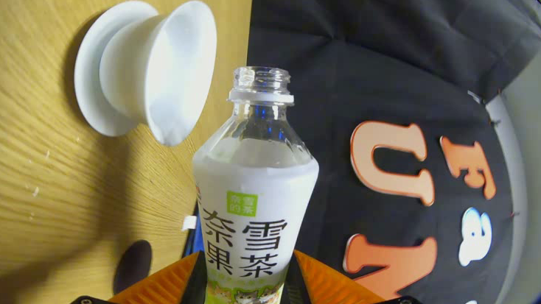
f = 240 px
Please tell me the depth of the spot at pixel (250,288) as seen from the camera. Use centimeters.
roughly 10.3 centimeters
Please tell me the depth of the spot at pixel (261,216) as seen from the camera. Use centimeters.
roughly 8.6 centimeters
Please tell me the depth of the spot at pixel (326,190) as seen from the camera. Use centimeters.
roughly 59.9 centimeters
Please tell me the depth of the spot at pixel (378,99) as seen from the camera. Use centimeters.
roughly 67.1 centimeters
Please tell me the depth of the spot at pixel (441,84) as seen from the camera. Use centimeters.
roughly 65.1 centimeters
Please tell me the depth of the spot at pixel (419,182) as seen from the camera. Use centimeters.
roughly 59.7 centimeters
